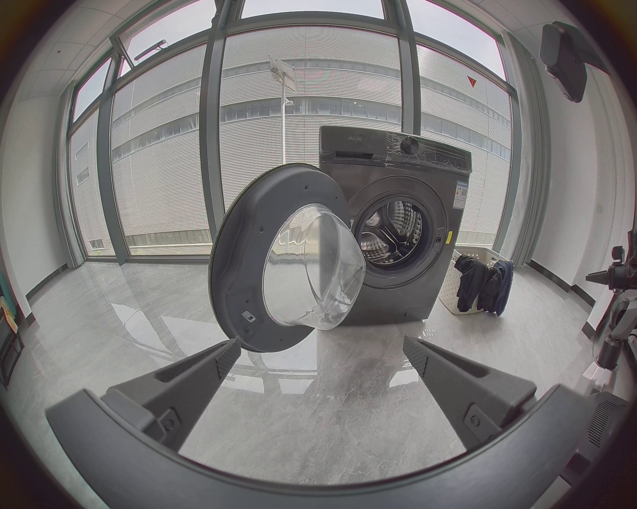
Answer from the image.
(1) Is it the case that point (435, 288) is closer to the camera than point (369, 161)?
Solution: no
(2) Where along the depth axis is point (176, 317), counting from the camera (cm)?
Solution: 79.3cm
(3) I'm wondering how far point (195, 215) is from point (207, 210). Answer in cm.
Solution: 26.5cm
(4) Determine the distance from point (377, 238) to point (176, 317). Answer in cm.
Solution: 115.1cm
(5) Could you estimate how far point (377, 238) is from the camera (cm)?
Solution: 69.3cm
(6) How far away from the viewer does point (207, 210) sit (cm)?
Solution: 115.0cm
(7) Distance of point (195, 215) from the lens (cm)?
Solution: 128.4cm
